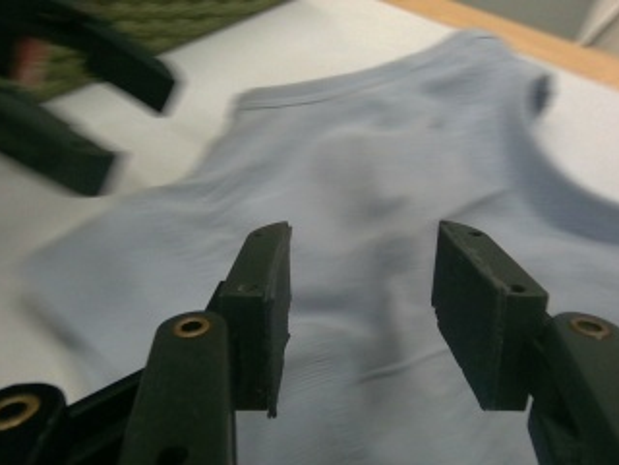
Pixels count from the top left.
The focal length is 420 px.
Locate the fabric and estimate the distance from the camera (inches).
(x=380, y=175), 9.2 in
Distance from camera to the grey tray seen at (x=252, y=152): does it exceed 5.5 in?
grey tray not visible
